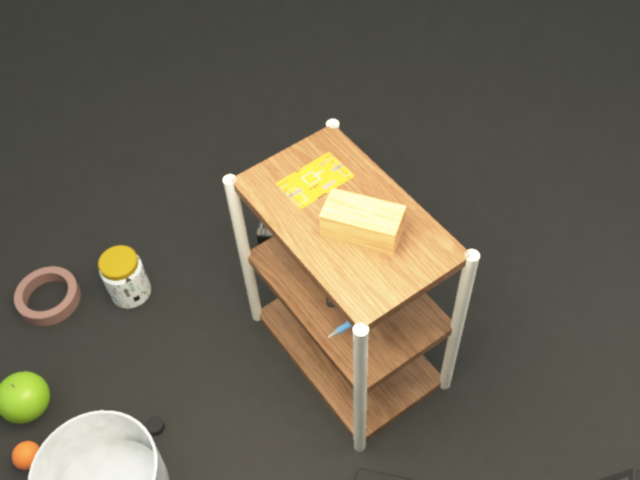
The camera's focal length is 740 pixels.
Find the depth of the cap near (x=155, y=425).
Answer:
Close to 43.5 inches.
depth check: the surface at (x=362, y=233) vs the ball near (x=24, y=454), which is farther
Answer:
My answer is the ball near (x=24, y=454).
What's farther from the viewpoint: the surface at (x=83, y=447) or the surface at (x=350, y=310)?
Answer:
That would be the surface at (x=83, y=447).
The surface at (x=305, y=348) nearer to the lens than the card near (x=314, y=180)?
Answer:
no
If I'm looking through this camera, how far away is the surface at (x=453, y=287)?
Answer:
Depth: 49.1 inches.
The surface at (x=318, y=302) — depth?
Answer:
The surface at (x=318, y=302) sits about 40.5 inches away.
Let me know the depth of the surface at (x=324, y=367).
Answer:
It's 45.3 inches away.
